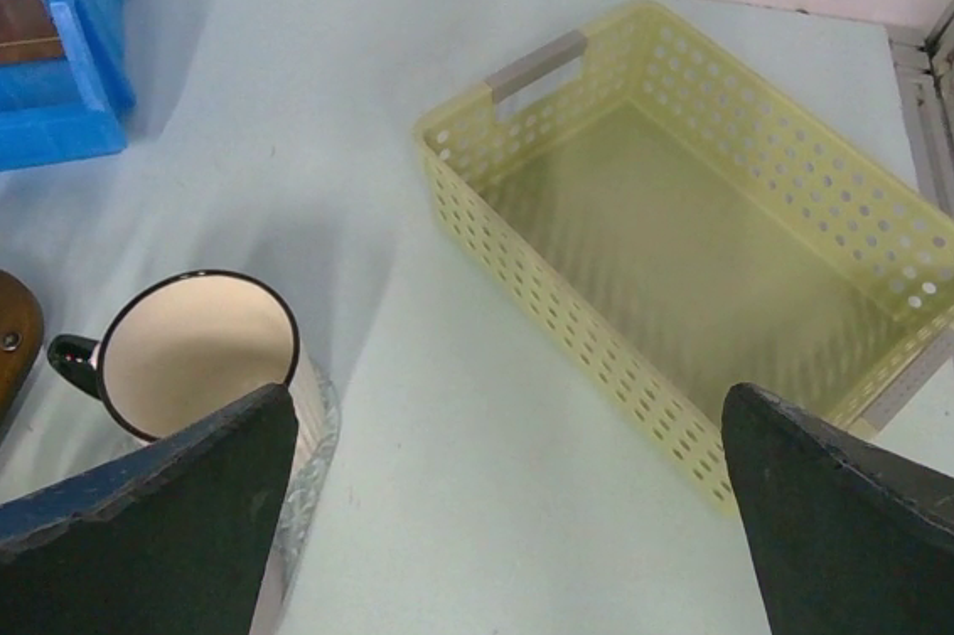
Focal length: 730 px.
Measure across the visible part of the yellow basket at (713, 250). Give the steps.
Actual size ≈ 29.4 cm
Edges: (536, 51), (892, 417)
Apparent size = √((892 - 536)² + (417 - 51)²) = 511 px
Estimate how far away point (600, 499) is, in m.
0.40
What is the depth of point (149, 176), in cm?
49.6
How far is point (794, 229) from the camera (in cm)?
50.0
